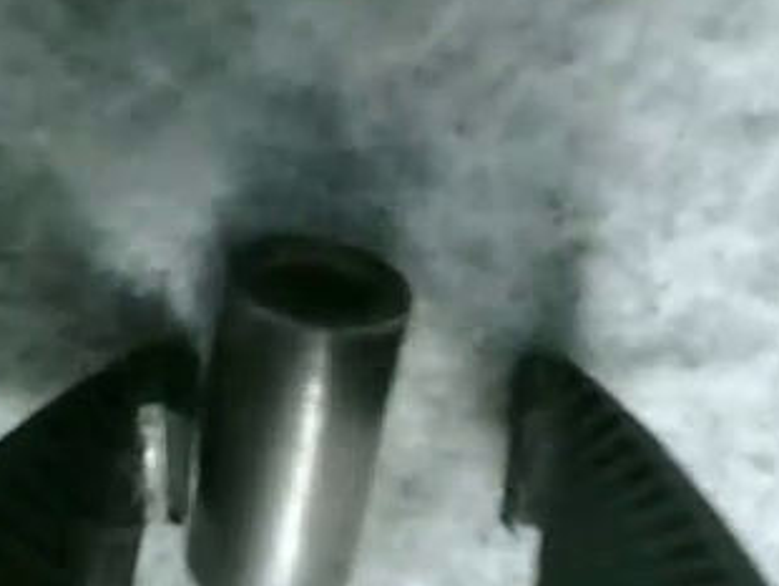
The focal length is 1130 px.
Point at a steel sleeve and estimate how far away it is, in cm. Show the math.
Location: (302, 418)
Edges: (198, 409), (377, 448)
Apparent size = √((377 − 198)² + (448 − 409)²) = 183 px
Physical size ≈ 1.8 cm
Depth = focal length × physical size ÷ apparent size = 1130 × 1.8 ÷ 183 = 11.1 cm
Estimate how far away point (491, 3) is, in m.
0.10
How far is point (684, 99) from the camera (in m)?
0.10
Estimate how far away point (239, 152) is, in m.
0.10
